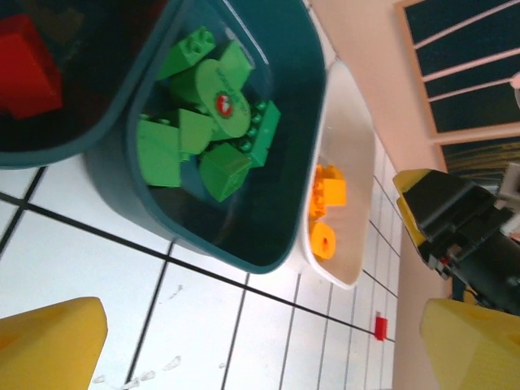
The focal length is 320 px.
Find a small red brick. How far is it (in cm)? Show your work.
Location: (380, 327)
Endpoints: (379, 340), (381, 315)
Apparent size = √((381 - 379)² + (340 - 315)²) = 25 px
Real size ≈ 4.8 cm
Distance = focal length × real size / apparent size = 320 × 4.8 / 25 = 61.4 cm
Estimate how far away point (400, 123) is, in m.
0.65
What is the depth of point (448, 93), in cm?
55.1
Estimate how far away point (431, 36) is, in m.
0.46
